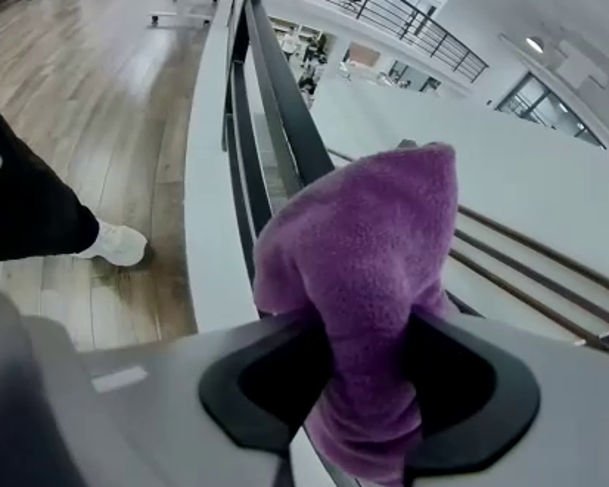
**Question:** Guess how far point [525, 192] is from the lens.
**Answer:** 85.6 centimeters.

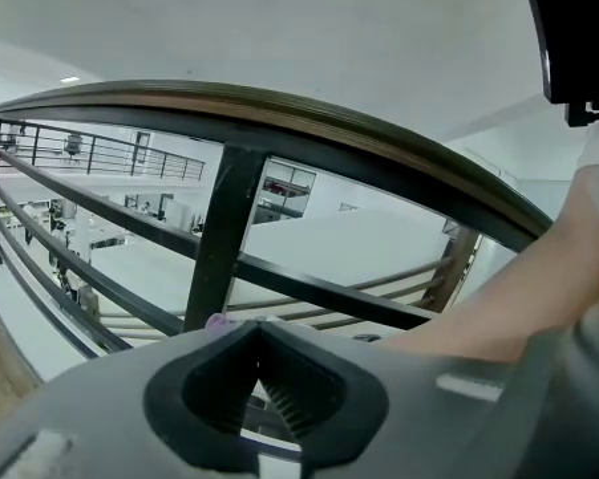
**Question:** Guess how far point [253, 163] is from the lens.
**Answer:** 23.7 centimeters.

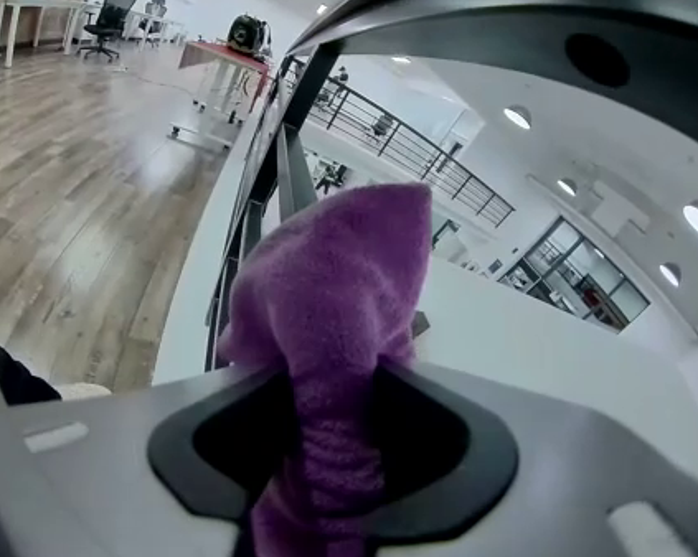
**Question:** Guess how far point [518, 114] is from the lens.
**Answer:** 281.2 centimeters.

